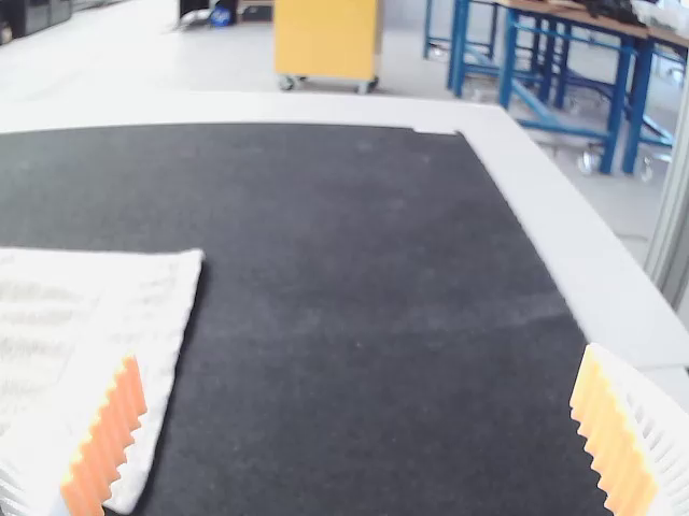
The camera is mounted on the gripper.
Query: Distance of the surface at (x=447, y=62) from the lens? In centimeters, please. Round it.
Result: Depth: 493 cm.
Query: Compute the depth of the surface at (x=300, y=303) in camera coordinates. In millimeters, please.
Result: The depth is 473 mm.
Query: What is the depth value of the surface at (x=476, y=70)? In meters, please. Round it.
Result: Estimated at 4.18 m.
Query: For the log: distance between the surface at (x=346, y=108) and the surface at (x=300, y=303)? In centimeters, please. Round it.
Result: 62 cm or so.
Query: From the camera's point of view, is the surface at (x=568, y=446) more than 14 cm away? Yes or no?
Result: yes
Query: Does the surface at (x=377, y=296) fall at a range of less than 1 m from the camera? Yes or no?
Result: yes
